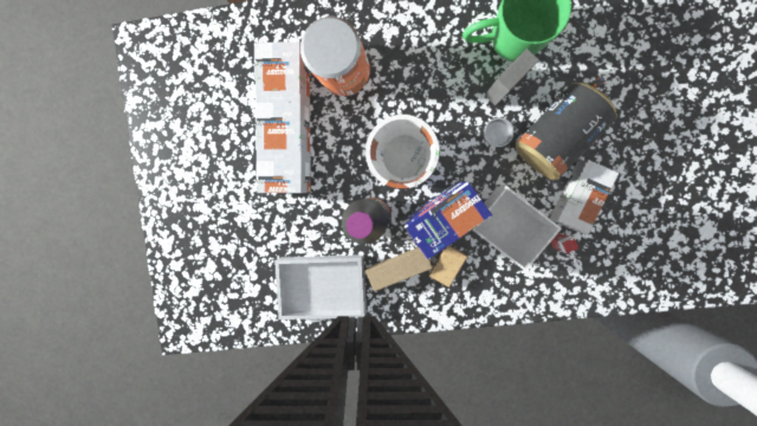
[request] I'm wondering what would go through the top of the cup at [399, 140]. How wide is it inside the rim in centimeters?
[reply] About 8.1 cm
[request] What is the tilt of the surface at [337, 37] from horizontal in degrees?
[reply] About 0 deg
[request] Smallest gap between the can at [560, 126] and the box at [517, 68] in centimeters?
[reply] About 5.3 cm
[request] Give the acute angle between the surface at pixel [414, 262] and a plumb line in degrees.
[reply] About 90 deg
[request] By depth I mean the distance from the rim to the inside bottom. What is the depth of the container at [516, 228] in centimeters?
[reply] About 6.3 cm
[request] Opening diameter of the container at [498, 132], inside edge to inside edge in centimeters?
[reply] About 3.7 cm
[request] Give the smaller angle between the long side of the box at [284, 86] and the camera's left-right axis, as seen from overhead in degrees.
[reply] About 90 deg
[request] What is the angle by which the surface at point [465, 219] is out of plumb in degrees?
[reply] About 90 deg
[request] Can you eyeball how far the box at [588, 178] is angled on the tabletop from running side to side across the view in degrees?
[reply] About 66 deg
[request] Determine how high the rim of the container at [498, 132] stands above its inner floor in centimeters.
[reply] About 1.4 cm
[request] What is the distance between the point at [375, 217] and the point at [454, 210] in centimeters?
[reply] About 9.9 cm
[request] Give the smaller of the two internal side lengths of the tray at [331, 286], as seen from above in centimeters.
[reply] About 7.8 cm
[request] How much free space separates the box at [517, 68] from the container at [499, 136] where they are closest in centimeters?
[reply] About 2.0 cm
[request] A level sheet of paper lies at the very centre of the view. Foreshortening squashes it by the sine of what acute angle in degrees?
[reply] About 84 deg
